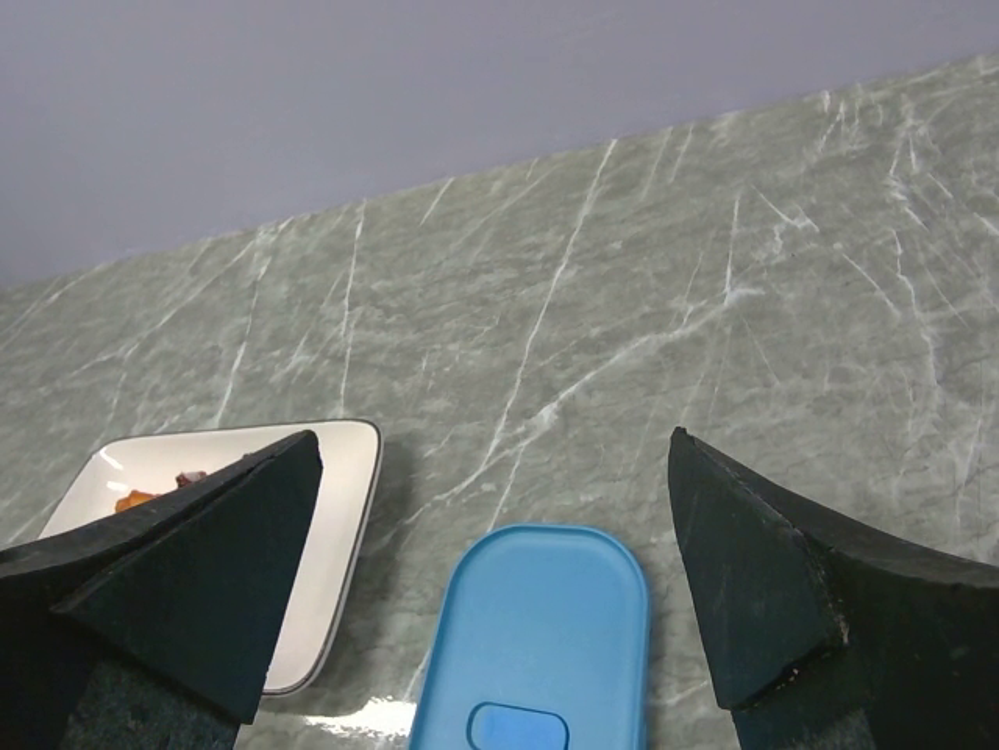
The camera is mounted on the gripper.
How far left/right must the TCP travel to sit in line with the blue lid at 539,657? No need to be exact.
18 millimeters right or so.
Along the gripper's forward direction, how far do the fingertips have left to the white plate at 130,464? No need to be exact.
Roughly 144 millimeters ahead of the tips.
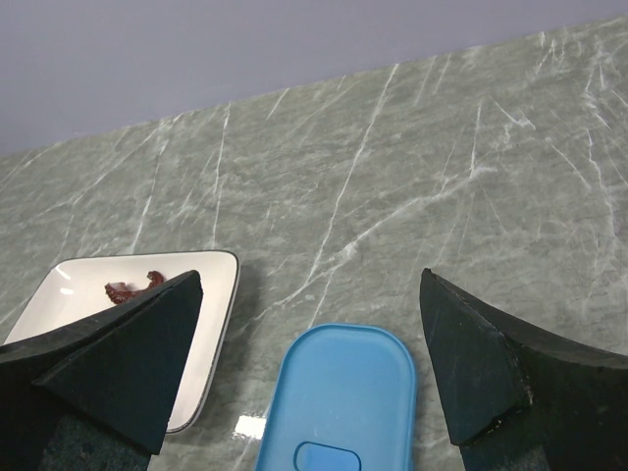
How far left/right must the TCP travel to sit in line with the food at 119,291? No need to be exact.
194 millimeters left or so.
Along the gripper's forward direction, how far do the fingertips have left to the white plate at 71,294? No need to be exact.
Roughly 132 millimeters ahead of the tips.
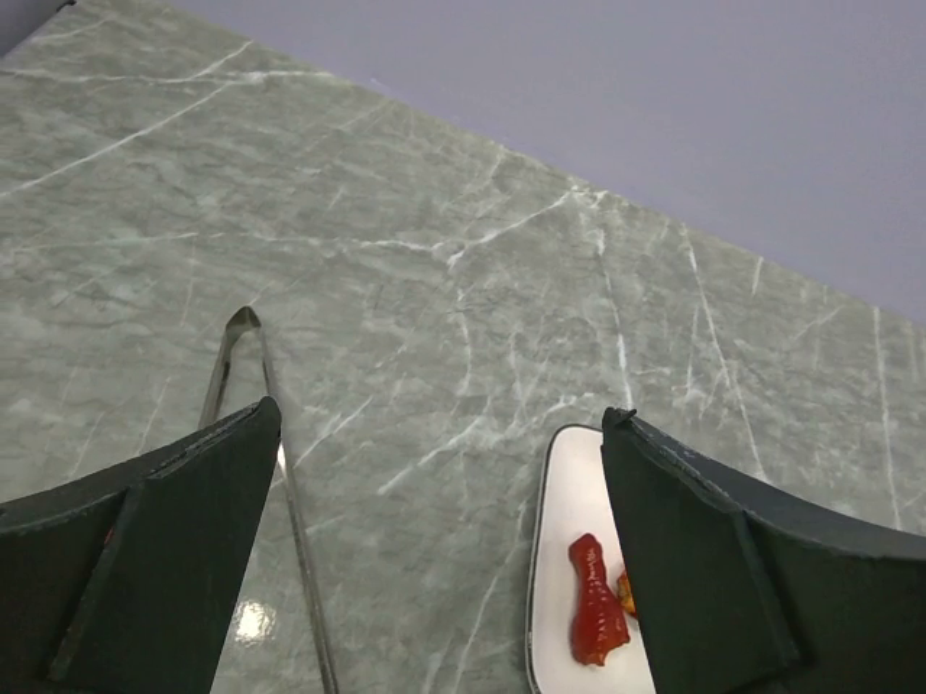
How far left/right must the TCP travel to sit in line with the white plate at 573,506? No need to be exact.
70 millimeters right or so.
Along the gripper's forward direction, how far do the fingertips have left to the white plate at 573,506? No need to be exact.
Roughly 58 millimeters ahead of the tips.
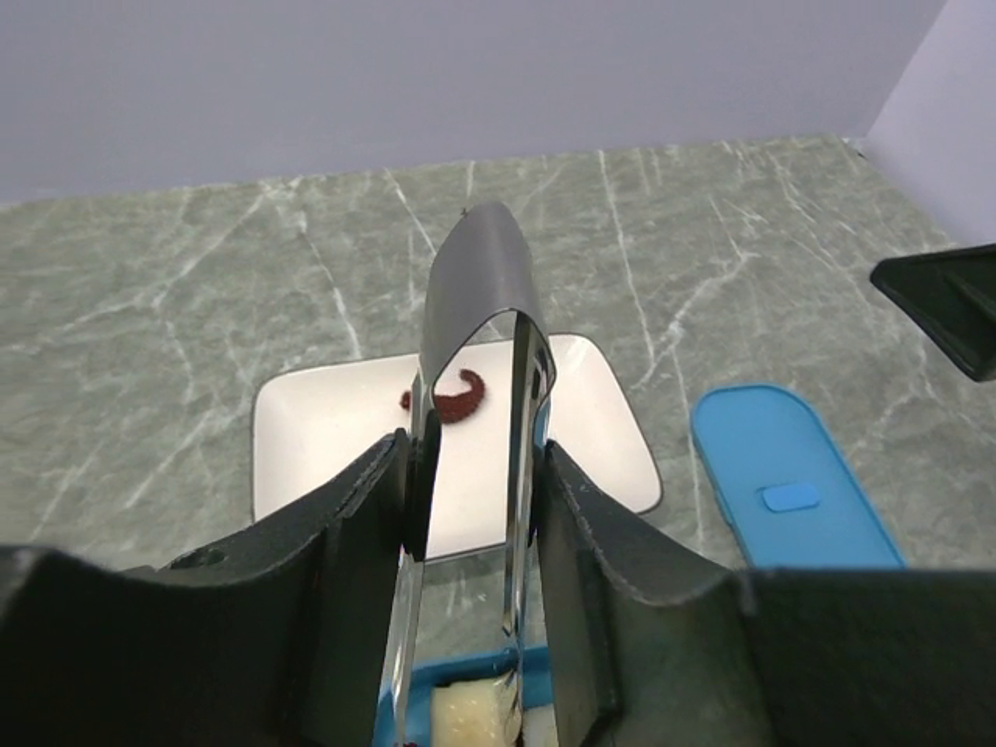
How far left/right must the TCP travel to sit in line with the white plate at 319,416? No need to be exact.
117 millimeters left or so.
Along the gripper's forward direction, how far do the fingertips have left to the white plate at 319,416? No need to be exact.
Roughly 163 millimeters ahead of the tips.
